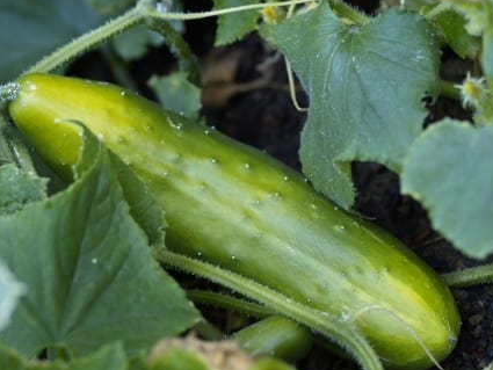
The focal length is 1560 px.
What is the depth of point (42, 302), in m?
0.520
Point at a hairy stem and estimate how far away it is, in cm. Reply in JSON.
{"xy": [297, 316], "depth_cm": 57.0}
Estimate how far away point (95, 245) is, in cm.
52.7
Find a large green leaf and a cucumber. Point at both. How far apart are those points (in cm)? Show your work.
Large green leaf: at (86, 270), depth ≈ 52.6 cm
Cucumber: at (249, 217), depth ≈ 60.8 cm
Gap in the image plane ≈ 5.9 cm
Depth gap = 60.8 - 52.6 = 8.2 cm
Straight-line distance = √(gap in the image plane² + depth gap²) = √(5.9² + 8.2²) = 10.1 cm
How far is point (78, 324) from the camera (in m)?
0.525
